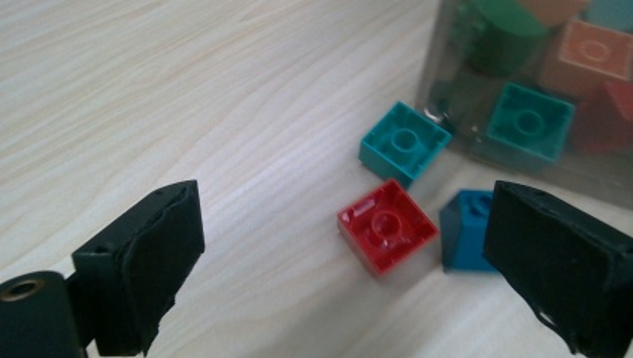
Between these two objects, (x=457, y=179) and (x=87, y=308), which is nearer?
(x=87, y=308)

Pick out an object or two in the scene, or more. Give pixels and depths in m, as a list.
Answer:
- blue brick (468,227): 0.133 m
- red brick (387,225): 0.146 m
- teal brick (403,140): 0.164 m

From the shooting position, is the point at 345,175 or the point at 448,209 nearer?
the point at 448,209

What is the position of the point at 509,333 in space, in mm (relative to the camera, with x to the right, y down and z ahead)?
(85, 68, 142)

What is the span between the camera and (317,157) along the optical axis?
0.18 m

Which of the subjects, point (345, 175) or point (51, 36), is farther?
point (51, 36)

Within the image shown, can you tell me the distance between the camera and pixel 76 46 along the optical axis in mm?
226

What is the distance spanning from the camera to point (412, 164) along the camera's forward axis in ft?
0.52

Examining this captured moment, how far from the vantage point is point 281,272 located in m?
0.16

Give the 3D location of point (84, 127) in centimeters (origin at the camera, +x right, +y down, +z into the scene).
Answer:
(-14.2, -3.2, 19.7)

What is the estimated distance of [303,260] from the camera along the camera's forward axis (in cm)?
15.9

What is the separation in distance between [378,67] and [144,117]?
0.488 ft

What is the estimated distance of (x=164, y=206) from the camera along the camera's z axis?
0.08 m

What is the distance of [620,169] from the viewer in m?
0.16

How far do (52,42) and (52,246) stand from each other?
0.506 feet

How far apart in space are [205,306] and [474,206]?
12.9 centimetres

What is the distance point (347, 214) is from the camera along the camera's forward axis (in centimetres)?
14.6
